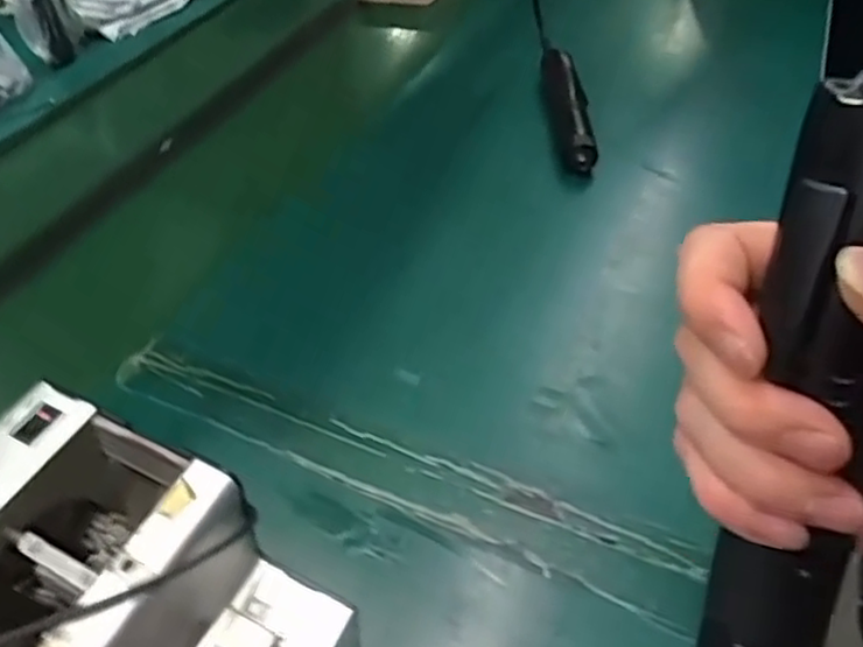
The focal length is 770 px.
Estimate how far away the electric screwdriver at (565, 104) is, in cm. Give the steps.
Edge pixels: (551, 46), (581, 177)
Actual size parallel to the image plane ≈ 14.2 cm
Size in the image = √((581 − 551)² + (177 − 46)²) = 134 px
Depth = focal length × actual size ÷ size in the image = 770 × 14.2 ÷ 134 = 81.6 cm
